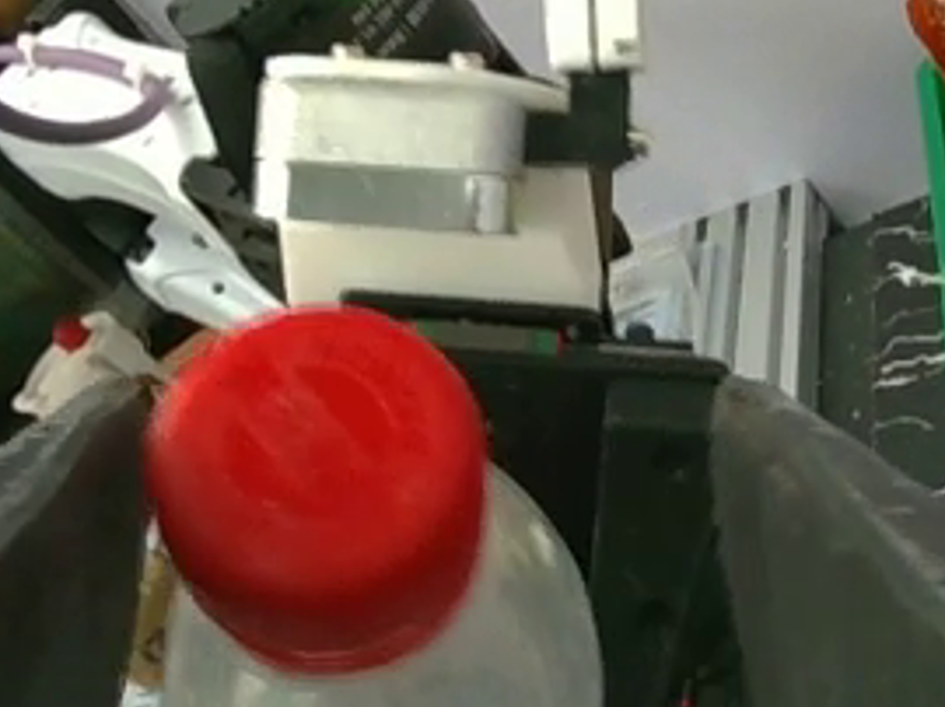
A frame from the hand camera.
1. Viewed in portrait after an anticlockwise quarter-turn, does the red cap near (316, 446) lie toward the bottom or top?
bottom
2. If the image is revealed gradually from the bottom up, which of the red cap near (316, 446) or the bottle near (386, 652) appears first?
the bottle
